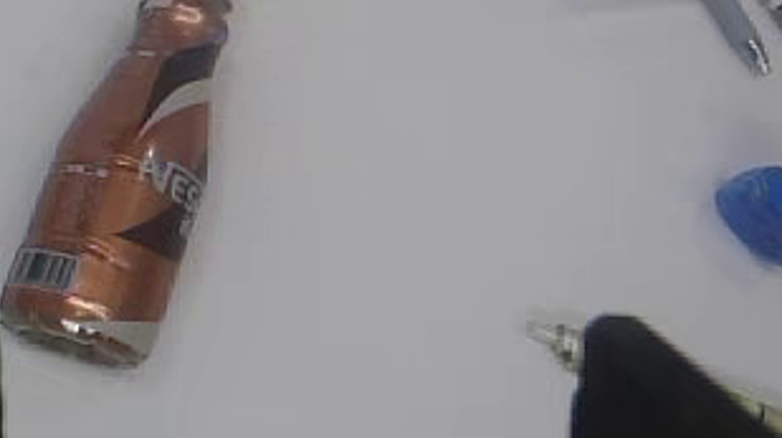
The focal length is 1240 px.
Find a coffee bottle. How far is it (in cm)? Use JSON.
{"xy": [130, 201], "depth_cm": 43.8}
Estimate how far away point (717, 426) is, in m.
0.095
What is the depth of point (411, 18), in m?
0.542
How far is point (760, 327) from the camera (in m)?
0.516
